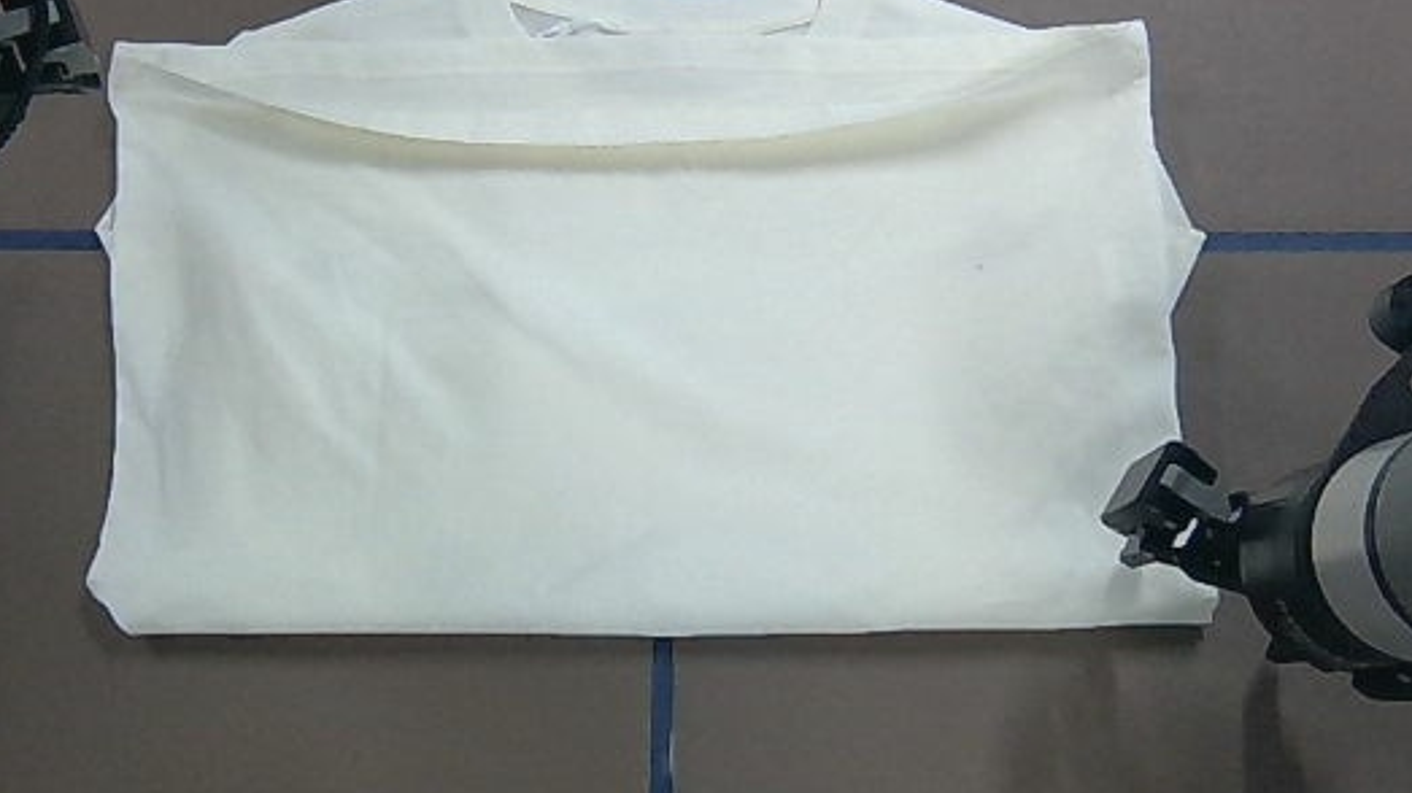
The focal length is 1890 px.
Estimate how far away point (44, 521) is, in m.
0.850
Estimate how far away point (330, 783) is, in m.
0.807
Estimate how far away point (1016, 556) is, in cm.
82.0
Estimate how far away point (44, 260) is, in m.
0.894
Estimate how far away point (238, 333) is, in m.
0.856
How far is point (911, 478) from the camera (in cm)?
84.1
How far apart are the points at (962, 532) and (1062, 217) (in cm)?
17.0
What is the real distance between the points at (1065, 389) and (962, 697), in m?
0.146
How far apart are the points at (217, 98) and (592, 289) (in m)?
0.205
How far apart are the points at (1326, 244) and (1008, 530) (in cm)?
22.5
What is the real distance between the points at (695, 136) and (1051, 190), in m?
0.172
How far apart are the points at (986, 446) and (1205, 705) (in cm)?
14.8
